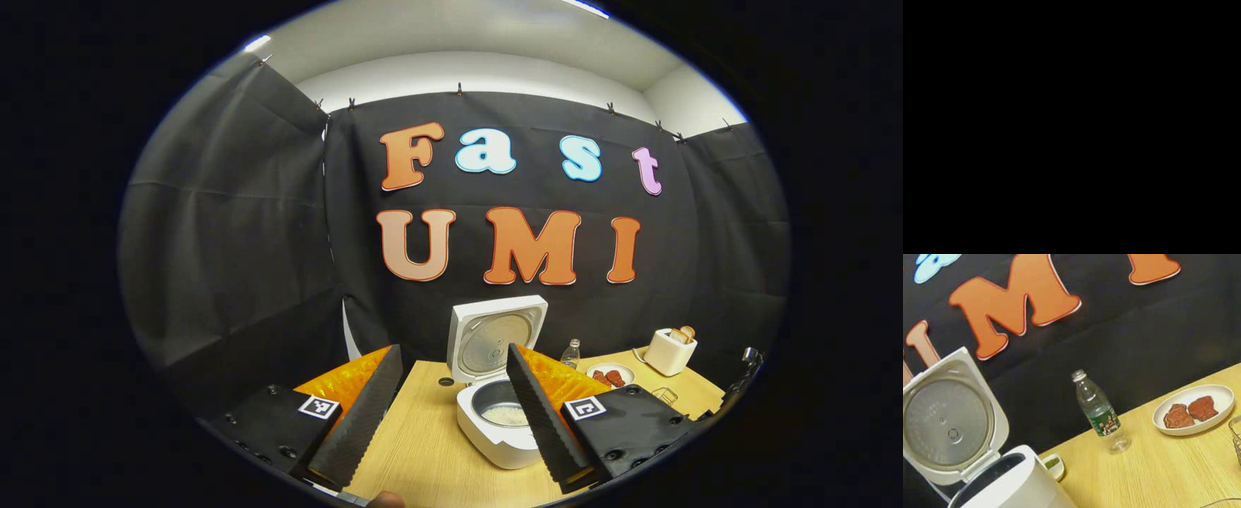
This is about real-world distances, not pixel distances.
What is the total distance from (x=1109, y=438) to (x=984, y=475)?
29.2 centimetres

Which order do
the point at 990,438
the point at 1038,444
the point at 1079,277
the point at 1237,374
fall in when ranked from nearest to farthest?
the point at 990,438, the point at 1237,374, the point at 1079,277, the point at 1038,444

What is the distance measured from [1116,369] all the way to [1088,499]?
0.452 m

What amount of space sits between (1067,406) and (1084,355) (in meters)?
0.191

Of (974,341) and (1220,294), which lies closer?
(1220,294)

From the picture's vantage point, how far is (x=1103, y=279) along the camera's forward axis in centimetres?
70.9

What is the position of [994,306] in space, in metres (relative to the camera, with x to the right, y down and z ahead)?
(-0.256, -0.266, 0.756)

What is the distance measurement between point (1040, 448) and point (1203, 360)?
0.637 metres

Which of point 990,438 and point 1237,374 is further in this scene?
point 1237,374

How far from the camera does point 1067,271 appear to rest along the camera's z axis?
709 mm

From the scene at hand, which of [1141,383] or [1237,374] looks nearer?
[1237,374]

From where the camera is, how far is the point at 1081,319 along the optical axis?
2.459 feet

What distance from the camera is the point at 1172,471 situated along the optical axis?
0.390 m

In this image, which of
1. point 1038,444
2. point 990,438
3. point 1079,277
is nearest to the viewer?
point 990,438

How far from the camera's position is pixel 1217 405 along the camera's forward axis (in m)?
0.506

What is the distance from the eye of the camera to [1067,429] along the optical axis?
33.45 inches

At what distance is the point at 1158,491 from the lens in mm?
363

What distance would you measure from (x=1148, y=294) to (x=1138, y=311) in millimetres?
63

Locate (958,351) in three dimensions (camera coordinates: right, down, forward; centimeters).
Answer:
(-21.9, -7.2, 46.1)

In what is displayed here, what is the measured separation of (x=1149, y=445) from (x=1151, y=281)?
0.526m

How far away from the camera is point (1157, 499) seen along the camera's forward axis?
34.7 cm

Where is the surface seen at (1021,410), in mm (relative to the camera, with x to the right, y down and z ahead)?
(-171, 103, 856)

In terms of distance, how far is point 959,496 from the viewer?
0.419 metres
